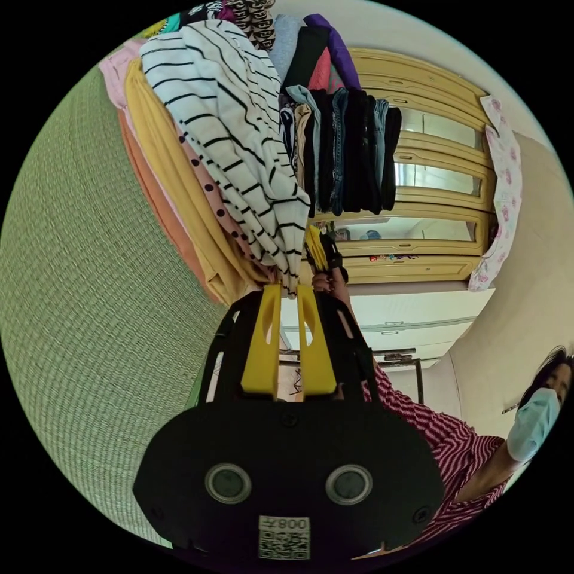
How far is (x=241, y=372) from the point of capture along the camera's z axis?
0.066 meters

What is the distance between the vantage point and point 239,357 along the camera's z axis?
0.233 feet

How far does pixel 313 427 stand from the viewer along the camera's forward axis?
0.143 ft

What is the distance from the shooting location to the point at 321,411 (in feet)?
0.158

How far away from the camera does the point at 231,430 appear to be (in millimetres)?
42

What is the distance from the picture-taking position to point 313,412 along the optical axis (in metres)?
0.048

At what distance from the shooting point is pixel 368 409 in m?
0.047

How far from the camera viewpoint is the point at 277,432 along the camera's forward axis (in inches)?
1.66
